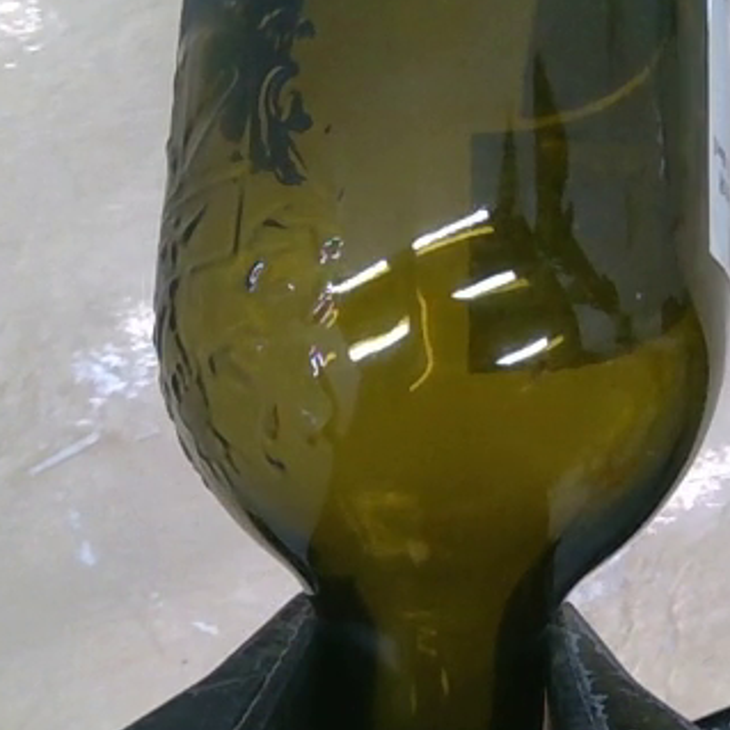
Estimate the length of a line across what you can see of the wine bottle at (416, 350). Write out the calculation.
Actual size ≈ 7.0 cm
Edges: (161, 350), (721, 350)
Size in the image = 721 - 161 = 560 px
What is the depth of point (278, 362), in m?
0.112
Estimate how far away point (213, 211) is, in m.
0.115
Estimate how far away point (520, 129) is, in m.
0.110
